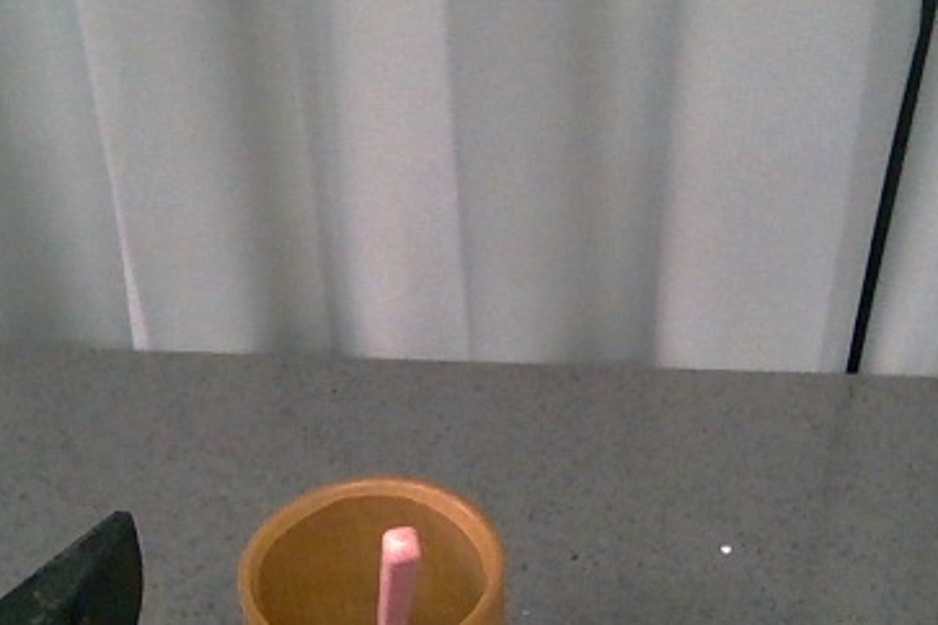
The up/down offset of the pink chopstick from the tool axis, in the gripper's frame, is nine centimetres down.
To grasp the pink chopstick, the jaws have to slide left.
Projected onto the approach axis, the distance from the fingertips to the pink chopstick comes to nine centimetres.
